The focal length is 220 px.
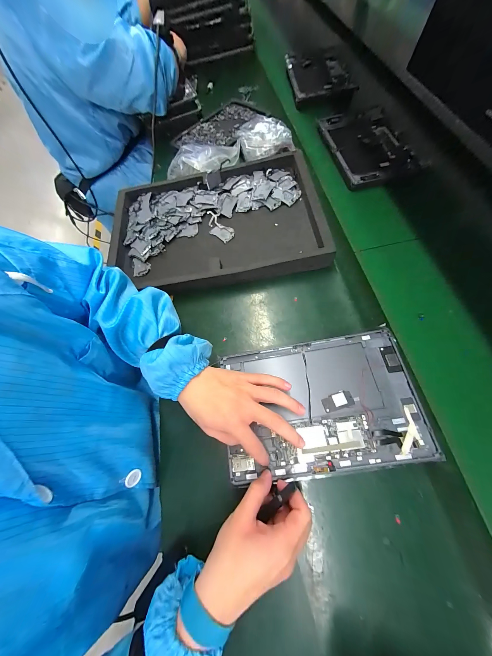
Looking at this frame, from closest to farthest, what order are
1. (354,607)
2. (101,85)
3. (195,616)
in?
(195,616)
(354,607)
(101,85)

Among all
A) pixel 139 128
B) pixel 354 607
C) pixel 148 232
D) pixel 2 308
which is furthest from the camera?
pixel 139 128

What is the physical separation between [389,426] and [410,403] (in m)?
0.042

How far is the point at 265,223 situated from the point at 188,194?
0.193 m

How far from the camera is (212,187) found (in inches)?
19.00

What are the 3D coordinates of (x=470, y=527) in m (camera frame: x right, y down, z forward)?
(0.263, 0.233, 0.256)

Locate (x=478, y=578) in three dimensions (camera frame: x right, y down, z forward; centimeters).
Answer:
(25.3, 27.3, 23.8)

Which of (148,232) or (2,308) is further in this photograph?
(148,232)

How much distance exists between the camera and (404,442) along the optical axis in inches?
10.65

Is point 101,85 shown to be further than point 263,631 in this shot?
Yes

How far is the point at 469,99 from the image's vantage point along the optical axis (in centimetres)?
48.0

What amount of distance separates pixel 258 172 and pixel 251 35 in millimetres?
612

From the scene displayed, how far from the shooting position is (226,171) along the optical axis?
496 millimetres

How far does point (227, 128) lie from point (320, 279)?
52.6 centimetres

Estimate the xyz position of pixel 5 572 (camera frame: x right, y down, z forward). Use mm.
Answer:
(-173, 176, 157)

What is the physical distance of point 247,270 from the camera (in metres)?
0.380

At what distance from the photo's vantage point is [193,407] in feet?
0.850

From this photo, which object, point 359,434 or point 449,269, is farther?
point 449,269

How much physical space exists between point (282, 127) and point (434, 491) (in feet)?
2.315

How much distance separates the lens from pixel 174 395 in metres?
0.261

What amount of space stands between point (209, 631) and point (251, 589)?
5.1 centimetres

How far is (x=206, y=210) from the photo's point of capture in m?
0.468

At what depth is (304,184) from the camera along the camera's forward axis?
1.430ft
